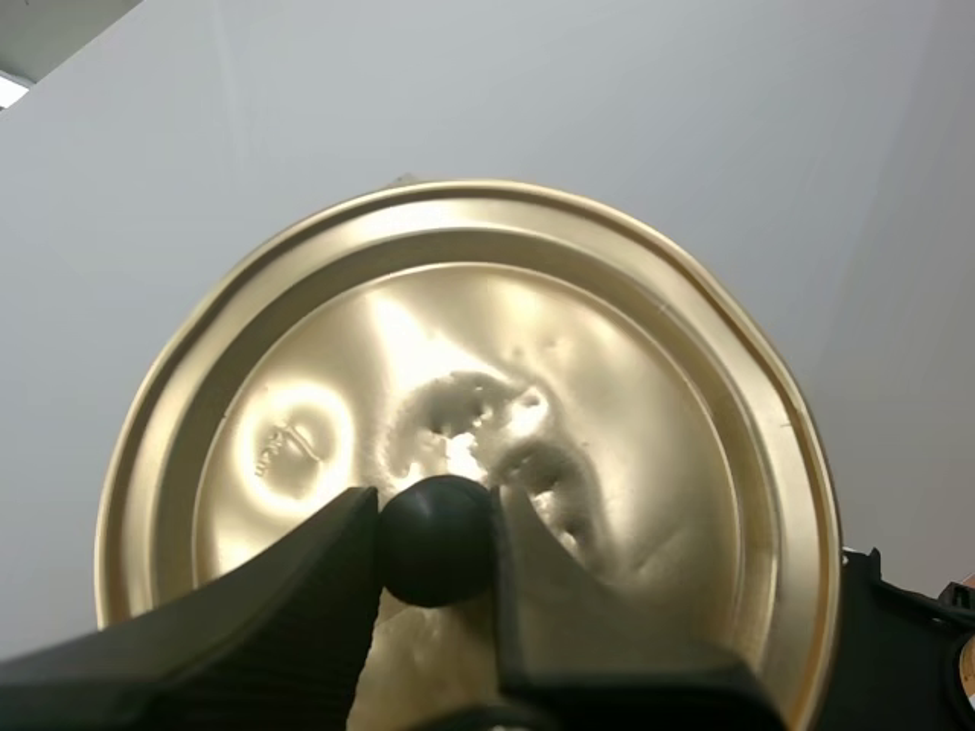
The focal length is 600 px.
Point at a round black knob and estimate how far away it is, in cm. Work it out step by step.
Location: (434, 555)
Opposite edges: (430, 477), (438, 605)
Span in the image = √((438 − 430)² + (605 − 477)²) = 128 px
Real span ≈ 2.6 cm
Depth = focal length × real span / span in the image = 600 × 2.6 / 128 = 12.2 cm
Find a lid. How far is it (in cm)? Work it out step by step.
Location: (495, 334)
Opposite edges: (146, 379), (827, 480)
Span in the image = √((827 − 146)² + (480 − 379)²) = 688 px
Real span ≈ 15.7 cm
Depth = focal length × real span / span in the image = 600 × 15.7 / 688 = 13.7 cm
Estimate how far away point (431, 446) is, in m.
0.141
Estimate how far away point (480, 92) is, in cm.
39.7
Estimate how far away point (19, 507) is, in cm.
41.2
